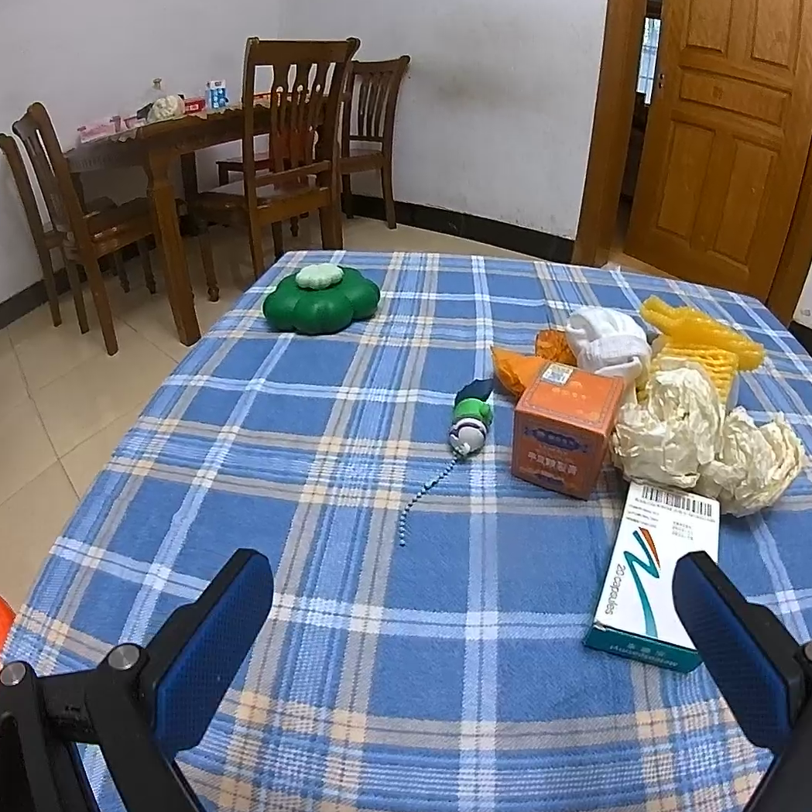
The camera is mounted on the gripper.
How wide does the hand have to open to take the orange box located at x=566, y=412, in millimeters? 46
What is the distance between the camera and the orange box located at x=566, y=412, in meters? 0.216
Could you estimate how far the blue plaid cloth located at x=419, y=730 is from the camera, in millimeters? 145
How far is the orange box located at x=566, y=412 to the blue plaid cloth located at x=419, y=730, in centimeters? 14.9
